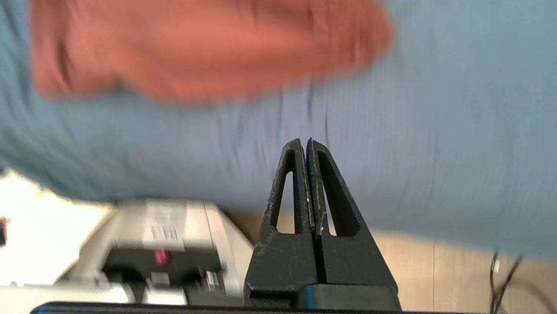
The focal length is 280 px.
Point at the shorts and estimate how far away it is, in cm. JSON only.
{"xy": [204, 48], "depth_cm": 32.7}
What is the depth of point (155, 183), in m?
0.462
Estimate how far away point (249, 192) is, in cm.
41.0
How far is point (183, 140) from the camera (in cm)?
37.6
